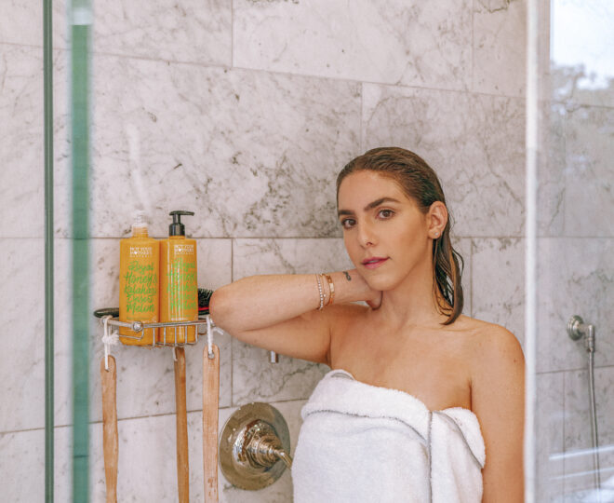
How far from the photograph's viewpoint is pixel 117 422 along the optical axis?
1.18 metres

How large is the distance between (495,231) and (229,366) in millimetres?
657

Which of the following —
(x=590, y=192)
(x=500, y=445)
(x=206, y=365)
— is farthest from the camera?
(x=206, y=365)

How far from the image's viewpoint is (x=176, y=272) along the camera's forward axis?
1.13 metres

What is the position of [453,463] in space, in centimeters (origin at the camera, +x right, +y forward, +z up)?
(25, 100, -36)

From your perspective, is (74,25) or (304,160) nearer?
(74,25)

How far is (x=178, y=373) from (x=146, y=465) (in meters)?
0.21

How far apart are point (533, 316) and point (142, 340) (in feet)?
2.78

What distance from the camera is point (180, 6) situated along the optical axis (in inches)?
47.6

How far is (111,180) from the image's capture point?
1.16 metres

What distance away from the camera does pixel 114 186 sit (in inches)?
45.9

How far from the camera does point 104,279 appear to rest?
44.9 inches

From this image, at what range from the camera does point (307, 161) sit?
1.34 meters

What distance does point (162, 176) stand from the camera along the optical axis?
122 cm

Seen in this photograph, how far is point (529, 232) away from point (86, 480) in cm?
52

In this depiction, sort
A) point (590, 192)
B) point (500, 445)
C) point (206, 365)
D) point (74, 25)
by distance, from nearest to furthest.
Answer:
1. point (590, 192)
2. point (74, 25)
3. point (500, 445)
4. point (206, 365)

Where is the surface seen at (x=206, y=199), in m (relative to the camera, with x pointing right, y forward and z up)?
(-0.22, 1.26, 0.11)

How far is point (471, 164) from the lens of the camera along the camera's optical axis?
104 centimetres

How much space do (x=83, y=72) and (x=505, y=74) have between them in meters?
0.56

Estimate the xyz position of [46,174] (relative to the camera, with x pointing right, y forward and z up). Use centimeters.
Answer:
(-31, 69, 9)

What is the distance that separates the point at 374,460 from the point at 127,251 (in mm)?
600

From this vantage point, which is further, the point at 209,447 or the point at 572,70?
the point at 209,447

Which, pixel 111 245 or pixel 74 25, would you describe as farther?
pixel 111 245
